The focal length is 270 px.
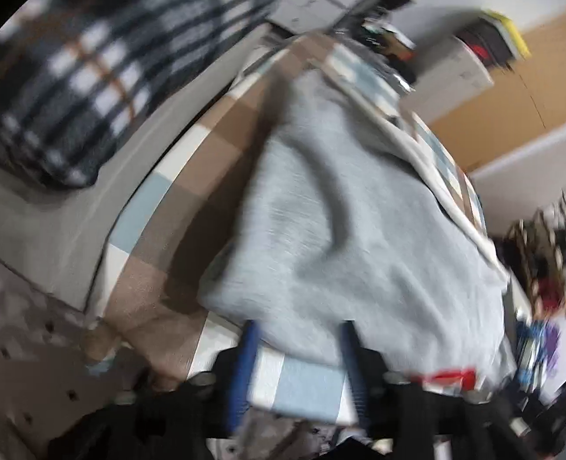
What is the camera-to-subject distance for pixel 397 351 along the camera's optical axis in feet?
0.59

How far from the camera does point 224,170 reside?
0.674ft

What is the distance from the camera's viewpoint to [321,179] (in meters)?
0.19

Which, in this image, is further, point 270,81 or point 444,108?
point 444,108

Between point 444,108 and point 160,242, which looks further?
point 444,108

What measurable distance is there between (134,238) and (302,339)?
0.13 meters

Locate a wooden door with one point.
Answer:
(553, 64)

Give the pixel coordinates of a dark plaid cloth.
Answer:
[58, 94]

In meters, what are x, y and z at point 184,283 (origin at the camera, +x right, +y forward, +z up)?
(-0.063, 0.159, -0.032)

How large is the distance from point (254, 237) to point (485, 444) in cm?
15.0

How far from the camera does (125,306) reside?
5.35 inches

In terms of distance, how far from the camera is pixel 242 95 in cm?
25.0

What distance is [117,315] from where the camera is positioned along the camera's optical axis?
0.13 m

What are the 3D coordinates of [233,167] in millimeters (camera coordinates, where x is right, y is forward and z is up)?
(-40, 211, 51)

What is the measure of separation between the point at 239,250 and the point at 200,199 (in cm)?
5.7

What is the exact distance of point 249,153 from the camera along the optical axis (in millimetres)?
225

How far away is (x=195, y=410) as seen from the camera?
0.186 ft

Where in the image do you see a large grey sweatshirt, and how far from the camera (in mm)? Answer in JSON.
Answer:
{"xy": [343, 234], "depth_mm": 177}

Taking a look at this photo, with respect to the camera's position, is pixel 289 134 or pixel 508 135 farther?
pixel 508 135

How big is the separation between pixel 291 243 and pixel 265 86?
204 mm
